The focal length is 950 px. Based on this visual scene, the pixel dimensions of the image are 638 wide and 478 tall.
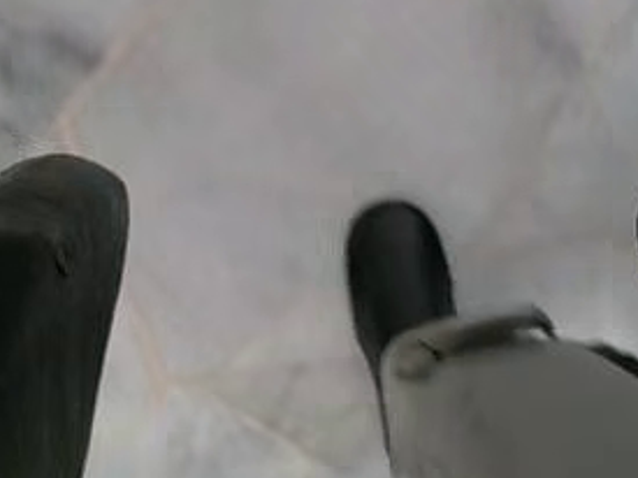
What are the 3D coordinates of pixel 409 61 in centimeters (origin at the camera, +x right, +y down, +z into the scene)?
(6.2, -12.0, 63.3)

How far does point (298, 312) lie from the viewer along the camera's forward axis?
0.651m

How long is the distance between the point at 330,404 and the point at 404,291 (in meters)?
0.102

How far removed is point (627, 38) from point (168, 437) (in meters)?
0.414

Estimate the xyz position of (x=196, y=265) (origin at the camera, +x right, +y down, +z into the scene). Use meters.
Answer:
(-0.083, 0.017, 0.650)

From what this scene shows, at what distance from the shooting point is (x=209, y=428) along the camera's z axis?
0.660 metres

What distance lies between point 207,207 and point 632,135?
29.2 cm

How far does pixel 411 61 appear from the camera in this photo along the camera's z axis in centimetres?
63.3

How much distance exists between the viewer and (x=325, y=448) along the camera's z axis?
65.9 cm

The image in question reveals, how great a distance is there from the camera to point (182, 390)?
658 millimetres

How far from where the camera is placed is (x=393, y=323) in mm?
604

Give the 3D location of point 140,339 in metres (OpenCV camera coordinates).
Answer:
(-0.121, 0.068, 0.655)

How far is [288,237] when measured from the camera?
0.646 m

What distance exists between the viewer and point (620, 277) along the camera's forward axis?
0.644 m

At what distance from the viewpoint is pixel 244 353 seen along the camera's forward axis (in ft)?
2.146

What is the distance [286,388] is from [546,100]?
263 millimetres

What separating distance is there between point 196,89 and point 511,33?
0.713ft

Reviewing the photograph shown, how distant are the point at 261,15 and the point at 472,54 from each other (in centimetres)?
14.6
